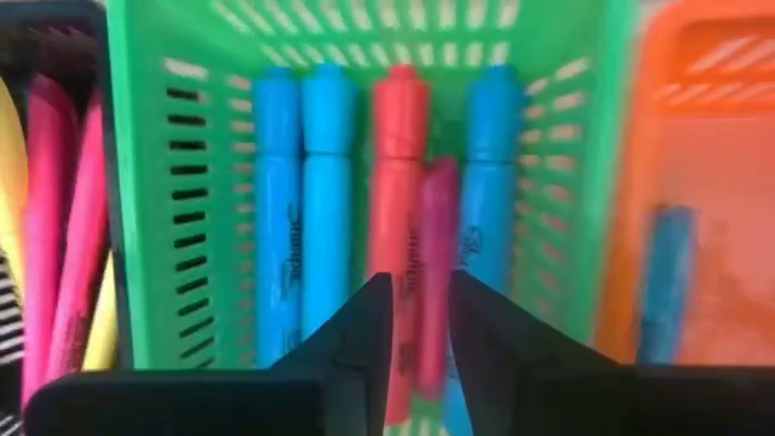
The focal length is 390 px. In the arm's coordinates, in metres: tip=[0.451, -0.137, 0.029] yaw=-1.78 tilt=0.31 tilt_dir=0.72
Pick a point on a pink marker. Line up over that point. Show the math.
Pink marker: pixel (440, 185)
Spot straight below the gripper: (432, 265)
Error right in the picture ≈ 0.002 m
Error up in the picture ≈ 0.026 m
Picture right, in the arm's axes = (cos(yaw), sin(yaw)) = (cos(-1.78), sin(-1.78)) = (-0.208, -0.978)
Picture up, in the arm's axes = (-sin(yaw), cos(yaw)) = (0.978, -0.208)
Move = error right · picture right + error up · picture up = 0.002 · (-0.208, -0.978) + 0.026 · (0.978, -0.208) = (0.025, -0.007) m
New position = tip + move = (0.451, -0.137) + (0.025, -0.007) = (0.476, -0.144) m
Distance to move = √(0.025² + (-0.007)²) = 0.026 m
Lined up to begin with (within 0.02 m)? 0.026 ≥ 0.02, so no
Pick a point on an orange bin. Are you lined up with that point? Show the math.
Orange bin: pixel (698, 153)
Spot straight below the gripper: (432, 265)
Error right in the picture ≈ 0.079 m
Error up in the picture ≈ 0.037 m
Picture right, in the arm's axes = (cos(yaw), sin(yaw)) = (cos(-1.78), sin(-1.78)) = (-0.208, -0.978)
Picture up, in the arm's axes = (-sin(yaw), cos(yaw)) = (0.978, -0.208)
Move = error right · picture right + error up · picture up = 0.079 · (-0.208, -0.978) + 0.037 · (0.978, -0.208) = (0.020, -0.085) m
New position = tip + move = (0.451, -0.137) + (0.020, -0.085) = (0.471, -0.222) m
Distance to move = √(0.020² + (-0.085)²) = 0.087 m
Lined up (within 0.02 m)? 0.087 ≥ 0.02, so no
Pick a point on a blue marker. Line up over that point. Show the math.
Blue marker: pixel (275, 89)
Spot straight below the gripper: (432, 265)
Error right in the picture ≈ -0.054 m
Error up in the picture ≈ 0.057 m
Picture right, in the arm's axes = (cos(yaw), sin(yaw)) = (cos(-1.78), sin(-1.78)) = (-0.208, -0.978)
Picture up, in the arm's axes = (-sin(yaw), cos(yaw)) = (0.978, -0.208)
Move = error right · picture right + error up · picture up = -0.054 · (-0.208, -0.978) + 0.057 · (0.978, -0.208) = (0.067, 0.041) m
New position = tip + move = (0.451, -0.137) + (0.067, 0.041) = (0.518, -0.096) m
Distance to move = √(0.067² + 0.041²) = 0.079 m
Lined up to begin with (within 0.02 m)? 0.079 ≥ 0.02, so no
